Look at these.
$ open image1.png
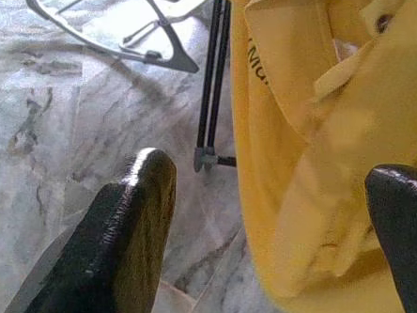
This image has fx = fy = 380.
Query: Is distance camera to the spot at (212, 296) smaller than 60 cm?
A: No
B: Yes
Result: A
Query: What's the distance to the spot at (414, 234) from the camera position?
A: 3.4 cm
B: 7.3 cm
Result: B
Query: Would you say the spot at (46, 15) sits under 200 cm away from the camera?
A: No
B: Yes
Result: B
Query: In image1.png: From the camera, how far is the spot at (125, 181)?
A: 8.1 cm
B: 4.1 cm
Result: A
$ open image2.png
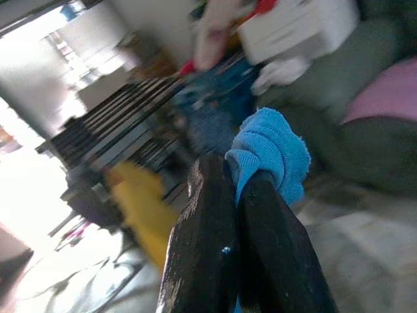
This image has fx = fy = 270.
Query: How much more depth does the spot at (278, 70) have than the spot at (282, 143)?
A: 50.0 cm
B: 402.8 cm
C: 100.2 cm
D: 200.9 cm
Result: C
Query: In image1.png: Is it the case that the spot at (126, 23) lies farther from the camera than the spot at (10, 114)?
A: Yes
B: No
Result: A
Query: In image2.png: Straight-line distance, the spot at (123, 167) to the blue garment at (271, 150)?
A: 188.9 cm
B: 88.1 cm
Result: B
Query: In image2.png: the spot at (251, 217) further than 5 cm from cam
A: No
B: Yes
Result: B
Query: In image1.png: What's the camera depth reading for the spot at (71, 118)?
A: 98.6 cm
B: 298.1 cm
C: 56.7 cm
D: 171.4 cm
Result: A
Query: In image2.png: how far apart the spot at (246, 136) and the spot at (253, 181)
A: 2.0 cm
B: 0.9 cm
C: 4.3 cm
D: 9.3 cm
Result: A
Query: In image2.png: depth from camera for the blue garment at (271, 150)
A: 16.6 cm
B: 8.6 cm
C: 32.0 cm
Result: B
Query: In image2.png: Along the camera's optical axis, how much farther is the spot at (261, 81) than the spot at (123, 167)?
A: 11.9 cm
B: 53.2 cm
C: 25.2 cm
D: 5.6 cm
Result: C
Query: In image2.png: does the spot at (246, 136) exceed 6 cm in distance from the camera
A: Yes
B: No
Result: A
